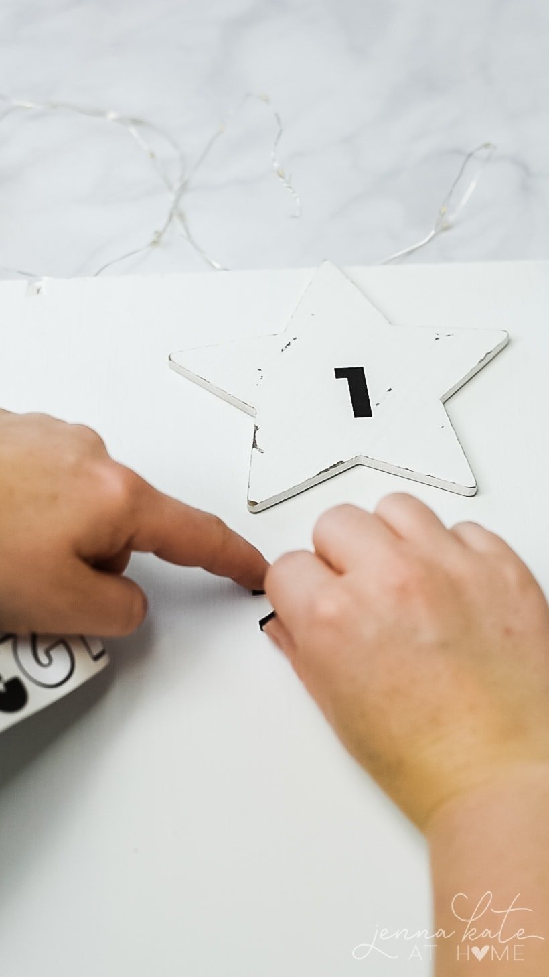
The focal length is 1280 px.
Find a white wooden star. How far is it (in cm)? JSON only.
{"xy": [346, 394], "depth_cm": 64.0}
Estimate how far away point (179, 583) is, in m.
0.589
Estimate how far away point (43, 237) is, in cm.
83.0
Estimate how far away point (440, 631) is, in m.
0.527
